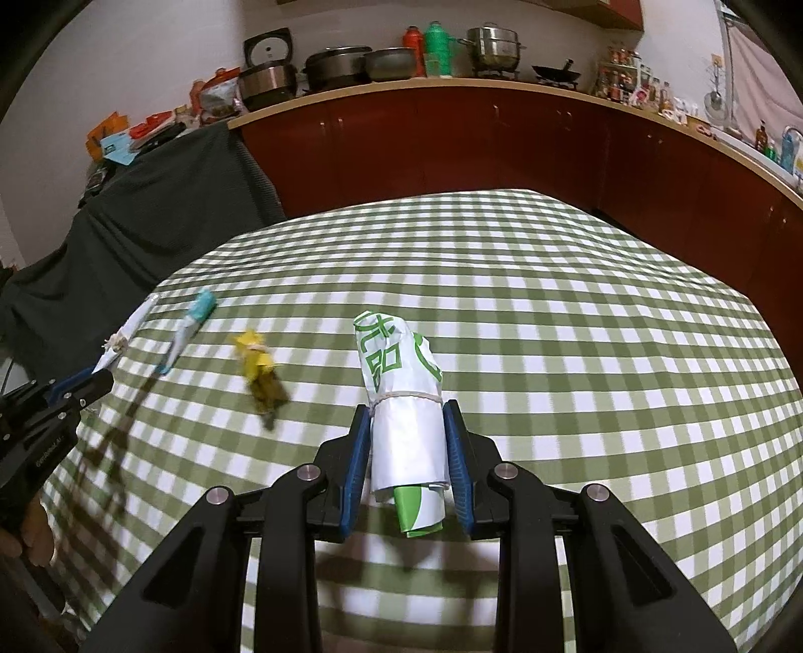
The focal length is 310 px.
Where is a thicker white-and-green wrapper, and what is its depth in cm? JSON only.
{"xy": [397, 361], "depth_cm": 11.3}
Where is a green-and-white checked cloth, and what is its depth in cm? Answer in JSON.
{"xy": [609, 363], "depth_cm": 17.6}
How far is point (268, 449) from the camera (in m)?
0.159
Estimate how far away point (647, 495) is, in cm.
11.2
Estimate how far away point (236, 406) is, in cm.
18.1
